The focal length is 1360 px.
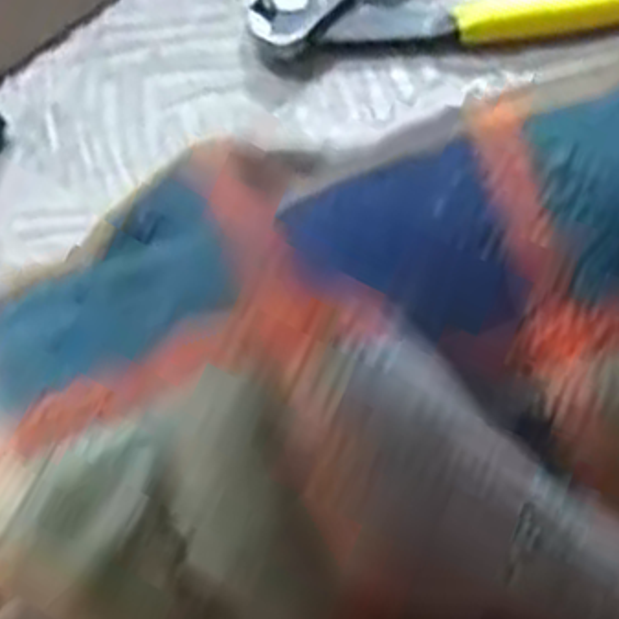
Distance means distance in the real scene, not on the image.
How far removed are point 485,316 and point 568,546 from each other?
1.79 inches

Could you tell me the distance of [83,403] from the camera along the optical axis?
240 mm

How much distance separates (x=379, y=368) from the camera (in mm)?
237

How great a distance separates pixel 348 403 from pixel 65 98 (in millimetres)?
204

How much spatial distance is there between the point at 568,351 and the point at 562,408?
0.011 metres

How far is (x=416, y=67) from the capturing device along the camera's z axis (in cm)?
40.0

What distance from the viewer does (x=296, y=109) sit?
0.397 metres

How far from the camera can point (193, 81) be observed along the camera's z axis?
0.410 metres

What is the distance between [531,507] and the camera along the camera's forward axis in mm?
247

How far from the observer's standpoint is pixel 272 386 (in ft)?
0.776

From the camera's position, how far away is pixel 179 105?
405 mm

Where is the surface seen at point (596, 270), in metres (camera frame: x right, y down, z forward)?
(0.052, -0.007, 0.245)

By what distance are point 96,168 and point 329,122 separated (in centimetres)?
6.9

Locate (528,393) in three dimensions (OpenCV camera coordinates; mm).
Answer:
(39, 15, 246)

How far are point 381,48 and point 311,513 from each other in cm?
19.0

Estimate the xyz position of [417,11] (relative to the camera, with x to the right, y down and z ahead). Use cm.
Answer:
(3.3, -9.0, 40.4)

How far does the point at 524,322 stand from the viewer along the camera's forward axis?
244 mm
